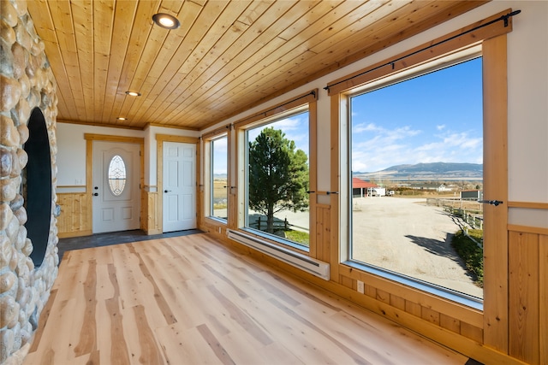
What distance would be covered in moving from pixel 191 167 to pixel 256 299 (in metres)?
4.05

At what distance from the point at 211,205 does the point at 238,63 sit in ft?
11.9

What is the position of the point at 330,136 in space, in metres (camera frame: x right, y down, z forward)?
(0.60, -0.49, 2.70)

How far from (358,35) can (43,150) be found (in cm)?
312

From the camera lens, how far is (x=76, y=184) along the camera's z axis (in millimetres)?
5160

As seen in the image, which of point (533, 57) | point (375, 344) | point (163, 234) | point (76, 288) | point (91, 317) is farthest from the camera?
point (163, 234)

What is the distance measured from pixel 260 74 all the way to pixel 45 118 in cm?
215

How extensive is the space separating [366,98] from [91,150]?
215 inches

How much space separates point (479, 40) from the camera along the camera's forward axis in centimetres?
167

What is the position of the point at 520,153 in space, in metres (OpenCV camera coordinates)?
(1.47, -0.17, 1.53)

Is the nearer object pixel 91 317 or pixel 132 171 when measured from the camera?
pixel 91 317

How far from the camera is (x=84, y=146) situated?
5.24 metres

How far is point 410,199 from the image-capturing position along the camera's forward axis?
2348 mm

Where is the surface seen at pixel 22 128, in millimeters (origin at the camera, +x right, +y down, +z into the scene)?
(-1627, -349, 1650)

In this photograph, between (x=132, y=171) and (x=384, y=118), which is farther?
(x=132, y=171)

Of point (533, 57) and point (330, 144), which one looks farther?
point (330, 144)

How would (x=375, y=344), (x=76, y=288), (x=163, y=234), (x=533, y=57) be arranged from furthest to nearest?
(x=163, y=234) > (x=76, y=288) > (x=375, y=344) > (x=533, y=57)

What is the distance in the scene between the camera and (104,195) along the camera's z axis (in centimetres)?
550

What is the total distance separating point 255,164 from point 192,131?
7.57 feet

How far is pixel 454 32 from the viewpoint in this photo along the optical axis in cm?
179

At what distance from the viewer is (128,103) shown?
13.1 feet

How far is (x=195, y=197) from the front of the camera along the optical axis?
19.3 ft

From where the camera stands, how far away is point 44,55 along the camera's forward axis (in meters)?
2.34
